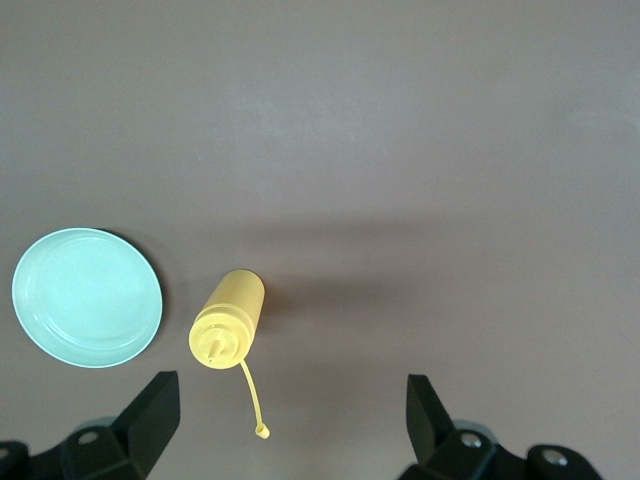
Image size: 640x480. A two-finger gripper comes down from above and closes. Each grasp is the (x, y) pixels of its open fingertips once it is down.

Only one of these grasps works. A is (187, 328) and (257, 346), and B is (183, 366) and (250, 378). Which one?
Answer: A

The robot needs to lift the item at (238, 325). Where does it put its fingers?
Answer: [[186, 314], [259, 349]]

